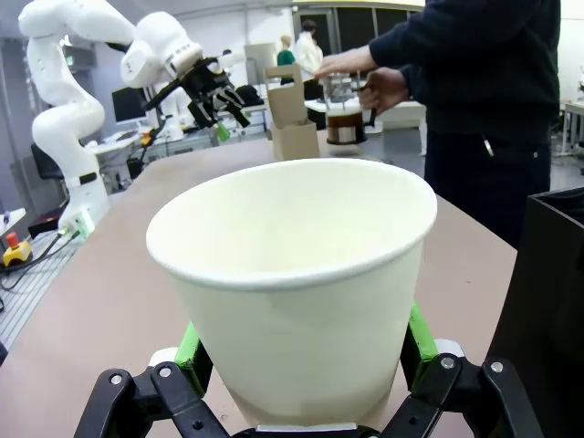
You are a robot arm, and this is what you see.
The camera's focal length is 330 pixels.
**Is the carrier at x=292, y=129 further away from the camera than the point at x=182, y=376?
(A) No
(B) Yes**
(B)

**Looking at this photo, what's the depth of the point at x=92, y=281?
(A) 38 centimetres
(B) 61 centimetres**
(A)

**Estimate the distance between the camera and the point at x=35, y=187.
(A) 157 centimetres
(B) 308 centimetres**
(B)

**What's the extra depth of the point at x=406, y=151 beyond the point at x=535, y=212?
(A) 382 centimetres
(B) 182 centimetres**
(A)

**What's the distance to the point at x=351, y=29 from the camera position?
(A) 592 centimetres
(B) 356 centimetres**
(A)

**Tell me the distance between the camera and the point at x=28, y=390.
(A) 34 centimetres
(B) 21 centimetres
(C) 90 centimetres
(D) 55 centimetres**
(B)

